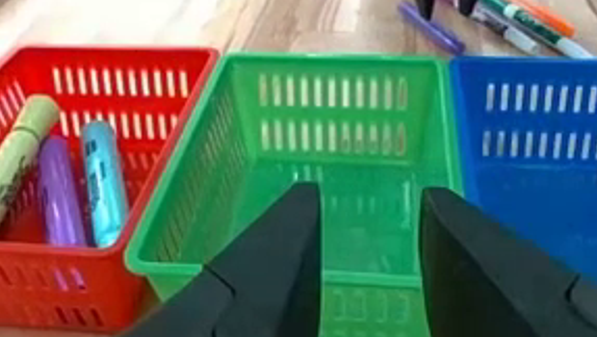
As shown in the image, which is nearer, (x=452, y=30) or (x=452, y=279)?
(x=452, y=279)

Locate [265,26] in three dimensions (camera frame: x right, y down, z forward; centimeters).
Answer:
(-2.5, -10.8, 50.5)

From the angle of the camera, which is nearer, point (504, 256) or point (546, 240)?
point (504, 256)

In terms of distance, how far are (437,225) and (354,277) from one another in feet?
0.453

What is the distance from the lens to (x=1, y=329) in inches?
11.13

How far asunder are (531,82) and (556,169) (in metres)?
0.050

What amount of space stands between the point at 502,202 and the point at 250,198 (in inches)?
4.87

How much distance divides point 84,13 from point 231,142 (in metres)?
0.270

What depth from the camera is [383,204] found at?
33.4 cm

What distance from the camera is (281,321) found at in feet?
0.213

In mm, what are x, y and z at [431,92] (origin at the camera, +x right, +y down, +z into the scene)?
(66, -38, 328)

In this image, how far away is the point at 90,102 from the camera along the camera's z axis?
0.366m

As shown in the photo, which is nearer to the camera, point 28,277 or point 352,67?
point 28,277

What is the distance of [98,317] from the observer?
0.268 meters

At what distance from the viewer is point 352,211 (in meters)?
0.333

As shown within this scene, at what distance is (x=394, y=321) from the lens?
0.240m

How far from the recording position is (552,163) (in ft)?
1.139

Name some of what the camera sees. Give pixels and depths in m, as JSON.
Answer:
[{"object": "blue bin", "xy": [546, 80], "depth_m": 0.326}, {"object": "green bin", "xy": [317, 65], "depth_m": 0.337}]
